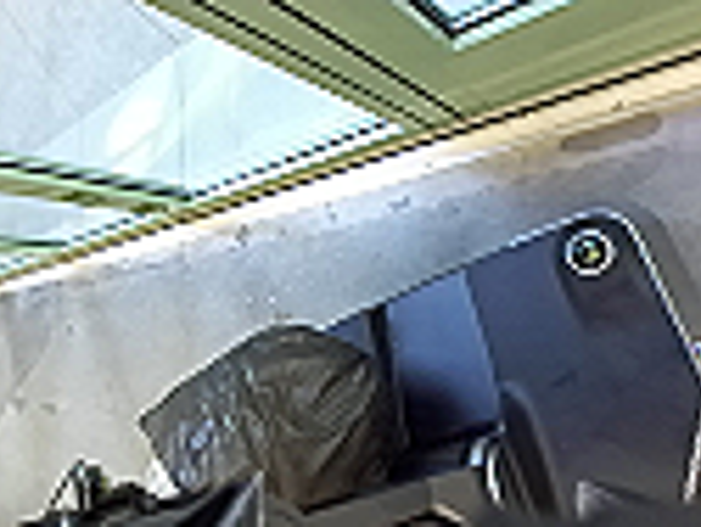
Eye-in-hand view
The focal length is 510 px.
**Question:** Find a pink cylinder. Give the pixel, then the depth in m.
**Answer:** The camera can't see the pink cylinder from here.

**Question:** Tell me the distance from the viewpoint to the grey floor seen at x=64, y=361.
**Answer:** 2.23 m

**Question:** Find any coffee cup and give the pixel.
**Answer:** I don't see the coffee cup anywhere in the frame.

